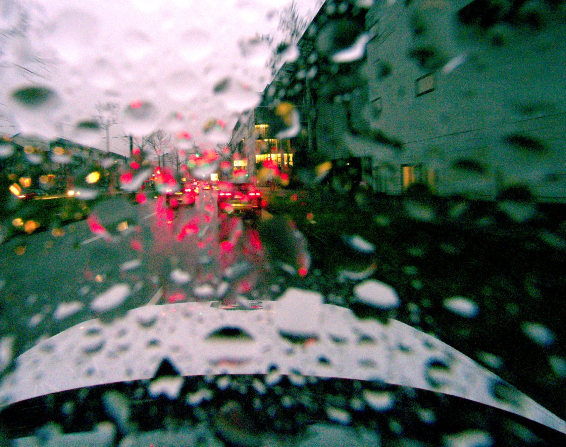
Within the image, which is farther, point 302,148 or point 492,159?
point 302,148

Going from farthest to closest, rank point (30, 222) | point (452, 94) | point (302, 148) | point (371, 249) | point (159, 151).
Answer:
point (302, 148)
point (159, 151)
point (452, 94)
point (30, 222)
point (371, 249)

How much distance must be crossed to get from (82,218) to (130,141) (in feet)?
51.5

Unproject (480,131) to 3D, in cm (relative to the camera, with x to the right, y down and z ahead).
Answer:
(945, -455, 1703)

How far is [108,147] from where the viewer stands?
68.0 feet

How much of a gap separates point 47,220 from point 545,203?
19.3 meters

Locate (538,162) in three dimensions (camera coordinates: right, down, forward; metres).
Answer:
(10.17, -2.61, 14.71)

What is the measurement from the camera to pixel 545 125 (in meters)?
14.2

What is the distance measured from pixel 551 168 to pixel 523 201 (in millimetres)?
1799

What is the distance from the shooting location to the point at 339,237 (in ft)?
25.8

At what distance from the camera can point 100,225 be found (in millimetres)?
11205

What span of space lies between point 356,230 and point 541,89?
37.1 feet

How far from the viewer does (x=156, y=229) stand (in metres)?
10.5

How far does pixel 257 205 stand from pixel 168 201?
9.88m

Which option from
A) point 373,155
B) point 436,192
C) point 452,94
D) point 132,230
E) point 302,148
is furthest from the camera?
point 302,148

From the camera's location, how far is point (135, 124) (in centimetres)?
3232

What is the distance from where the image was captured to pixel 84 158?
43.0 m

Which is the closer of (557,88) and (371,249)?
(371,249)

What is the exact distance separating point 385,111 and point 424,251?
20.9 metres

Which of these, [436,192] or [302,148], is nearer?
[436,192]

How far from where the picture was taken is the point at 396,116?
2338 cm

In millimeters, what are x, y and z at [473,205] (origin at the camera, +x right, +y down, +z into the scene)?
(8022, -891, 15430)

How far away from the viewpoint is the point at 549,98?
45.5ft
